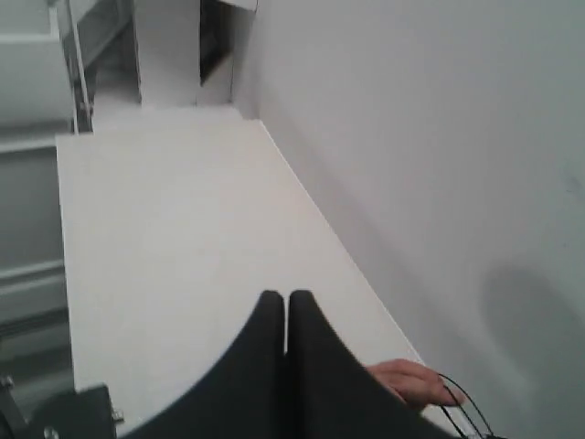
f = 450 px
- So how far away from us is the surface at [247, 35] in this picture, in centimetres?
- 213 centimetres.
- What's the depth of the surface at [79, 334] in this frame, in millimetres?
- 1185 millimetres.
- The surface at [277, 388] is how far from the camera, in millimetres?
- 77 millimetres.
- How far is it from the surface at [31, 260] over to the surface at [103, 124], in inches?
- 31 inches.
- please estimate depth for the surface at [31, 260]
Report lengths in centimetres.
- 231 centimetres.
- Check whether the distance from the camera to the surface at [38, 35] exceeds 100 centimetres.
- Yes.
